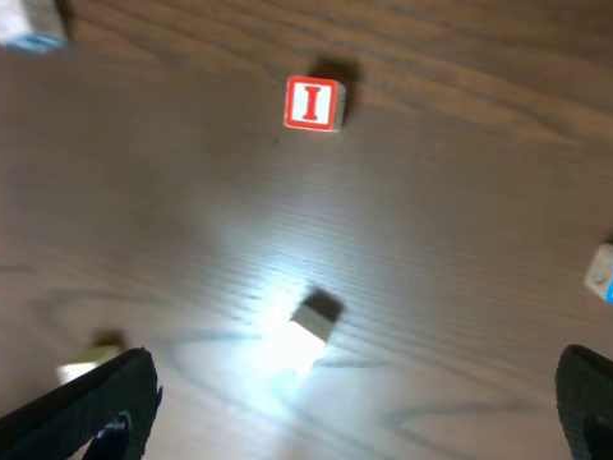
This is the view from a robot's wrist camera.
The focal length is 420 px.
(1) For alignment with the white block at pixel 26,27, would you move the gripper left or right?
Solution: left
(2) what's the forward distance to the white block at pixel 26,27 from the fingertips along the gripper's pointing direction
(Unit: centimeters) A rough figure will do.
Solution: 22 cm
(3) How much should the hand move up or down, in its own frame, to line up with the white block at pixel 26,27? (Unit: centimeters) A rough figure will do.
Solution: up: 8 cm
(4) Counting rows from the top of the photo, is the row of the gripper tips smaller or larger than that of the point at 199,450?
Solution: smaller
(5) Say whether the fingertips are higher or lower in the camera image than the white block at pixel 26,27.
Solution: lower
